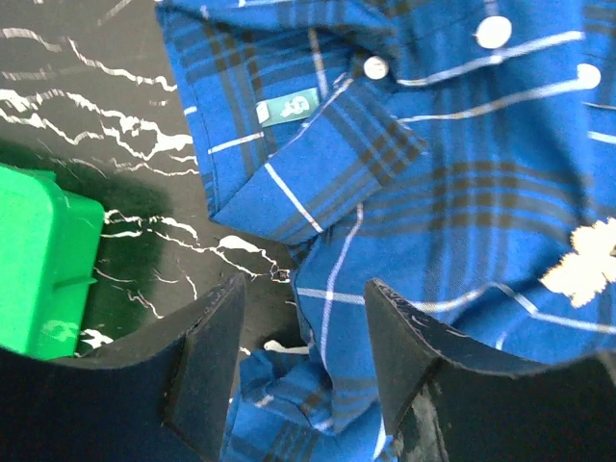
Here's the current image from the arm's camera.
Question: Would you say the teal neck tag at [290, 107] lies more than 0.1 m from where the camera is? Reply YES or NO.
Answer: YES

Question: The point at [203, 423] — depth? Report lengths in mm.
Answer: The point at [203, 423] sits about 96 mm away.

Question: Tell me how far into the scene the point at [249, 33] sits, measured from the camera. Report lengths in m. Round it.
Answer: Roughly 0.22 m from the viewpoint.

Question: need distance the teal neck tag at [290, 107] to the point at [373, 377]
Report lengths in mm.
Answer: They're about 155 mm apart.

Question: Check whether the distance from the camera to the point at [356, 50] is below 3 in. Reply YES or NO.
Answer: NO

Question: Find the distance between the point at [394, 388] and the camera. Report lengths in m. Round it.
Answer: Around 0.10 m.

